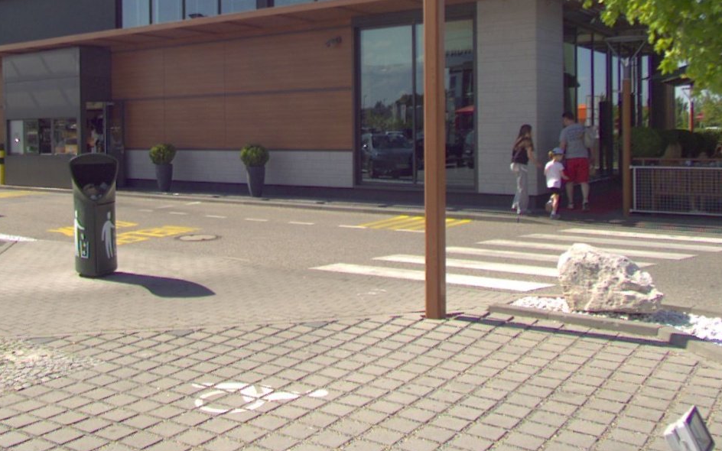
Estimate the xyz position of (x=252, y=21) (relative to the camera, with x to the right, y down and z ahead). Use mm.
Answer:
(-2352, -4334, 16229)

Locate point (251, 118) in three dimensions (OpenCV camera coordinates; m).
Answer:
(-2.60, -2.47, 17.89)

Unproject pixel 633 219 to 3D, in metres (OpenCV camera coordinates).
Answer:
(4.44, -0.16, 13.73)

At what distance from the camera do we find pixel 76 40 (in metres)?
18.4

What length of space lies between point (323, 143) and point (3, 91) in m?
10.6

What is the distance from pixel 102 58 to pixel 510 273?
15.0 meters

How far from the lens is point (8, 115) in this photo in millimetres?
20938

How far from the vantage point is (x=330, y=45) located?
1636 cm

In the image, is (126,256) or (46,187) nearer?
(126,256)

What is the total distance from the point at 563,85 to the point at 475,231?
16.2 ft

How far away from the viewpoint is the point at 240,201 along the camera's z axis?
17.0 m

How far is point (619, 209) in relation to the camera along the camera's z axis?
1500 cm

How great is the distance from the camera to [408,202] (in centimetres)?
1613

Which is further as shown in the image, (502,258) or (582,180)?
(582,180)

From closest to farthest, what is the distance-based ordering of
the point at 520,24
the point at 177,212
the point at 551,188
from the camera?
the point at 551,188
the point at 520,24
the point at 177,212

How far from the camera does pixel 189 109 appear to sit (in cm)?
1885

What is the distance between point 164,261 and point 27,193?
13.3 metres

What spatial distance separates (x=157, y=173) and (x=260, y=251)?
974 centimetres

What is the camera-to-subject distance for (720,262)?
31.7ft

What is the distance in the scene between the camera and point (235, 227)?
1330cm

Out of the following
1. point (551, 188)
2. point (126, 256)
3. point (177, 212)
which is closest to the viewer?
point (126, 256)

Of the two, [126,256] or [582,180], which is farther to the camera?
[582,180]

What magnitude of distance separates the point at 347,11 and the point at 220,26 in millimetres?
3375
